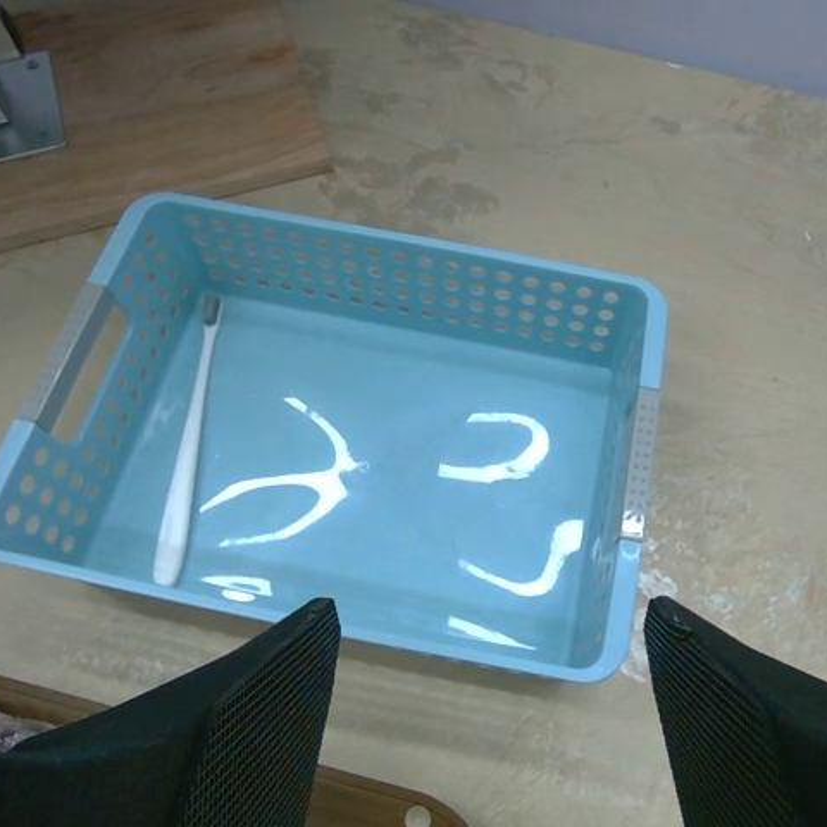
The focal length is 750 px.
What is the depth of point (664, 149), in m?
0.55
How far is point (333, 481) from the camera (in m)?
0.43
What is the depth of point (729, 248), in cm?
51.4
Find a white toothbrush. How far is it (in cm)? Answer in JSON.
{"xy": [188, 440], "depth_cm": 42.9}
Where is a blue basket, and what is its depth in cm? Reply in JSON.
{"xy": [398, 262], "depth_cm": 41.7}
